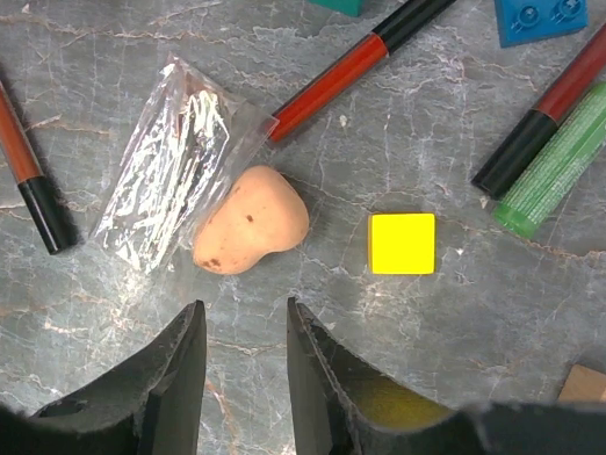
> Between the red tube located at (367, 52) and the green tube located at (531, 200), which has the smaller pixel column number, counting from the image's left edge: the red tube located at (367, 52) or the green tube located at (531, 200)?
the red tube
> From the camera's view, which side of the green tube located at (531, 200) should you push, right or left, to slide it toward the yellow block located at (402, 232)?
right
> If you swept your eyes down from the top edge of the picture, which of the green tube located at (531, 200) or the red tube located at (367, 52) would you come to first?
the red tube
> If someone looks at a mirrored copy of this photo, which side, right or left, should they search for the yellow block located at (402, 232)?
left
